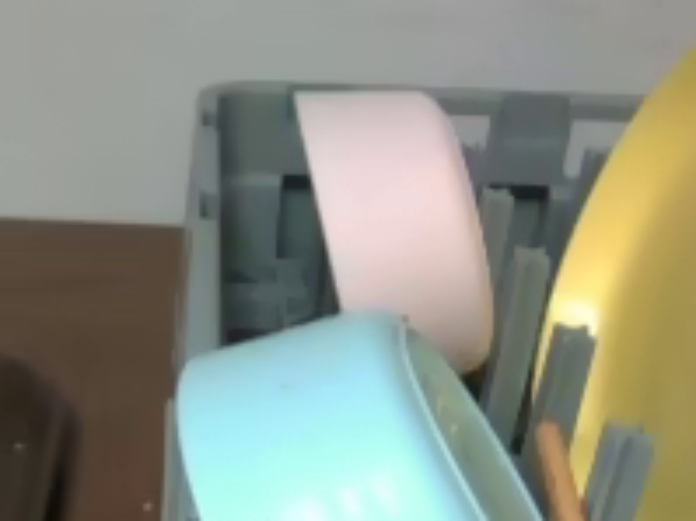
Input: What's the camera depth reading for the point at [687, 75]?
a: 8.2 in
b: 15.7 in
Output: b
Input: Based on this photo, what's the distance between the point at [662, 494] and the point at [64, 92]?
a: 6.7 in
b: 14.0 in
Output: b
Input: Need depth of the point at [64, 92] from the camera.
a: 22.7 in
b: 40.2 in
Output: a
